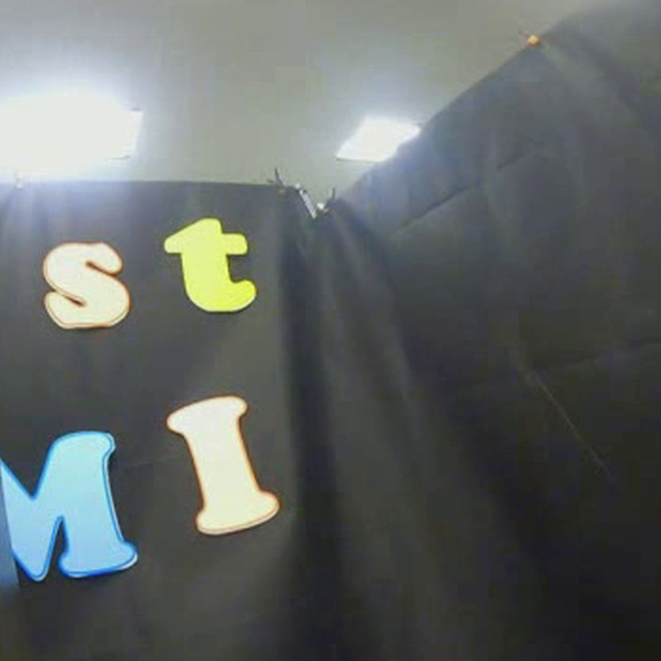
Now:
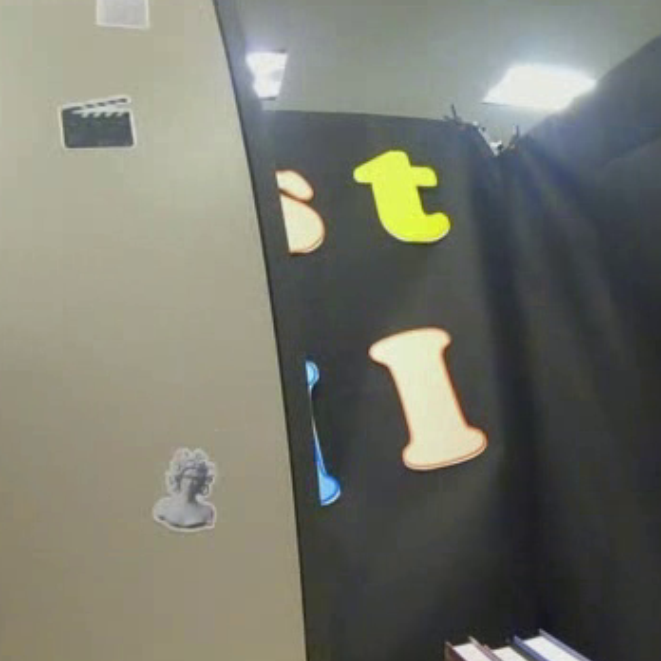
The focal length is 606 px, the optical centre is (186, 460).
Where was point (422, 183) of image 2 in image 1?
[232, 250]
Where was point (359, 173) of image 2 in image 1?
[170, 243]
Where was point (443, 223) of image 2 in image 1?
[249, 290]
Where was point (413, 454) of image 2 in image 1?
[206, 520]
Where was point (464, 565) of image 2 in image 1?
[260, 624]
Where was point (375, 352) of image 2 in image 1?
[172, 421]
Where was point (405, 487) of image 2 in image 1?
[197, 551]
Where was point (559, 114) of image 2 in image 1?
[370, 174]
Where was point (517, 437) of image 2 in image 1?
[314, 500]
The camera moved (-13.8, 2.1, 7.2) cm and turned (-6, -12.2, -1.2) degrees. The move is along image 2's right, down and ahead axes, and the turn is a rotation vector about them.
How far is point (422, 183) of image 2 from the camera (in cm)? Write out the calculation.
Same point in image 1: (232, 250)
Lens distortion: too large to triangulate
Estimated depth ≈ 118.9 cm
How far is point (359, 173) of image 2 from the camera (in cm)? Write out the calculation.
Same point in image 1: (170, 243)
Lens distortion: too large to triangulate
Estimated depth ≈ 120.4 cm
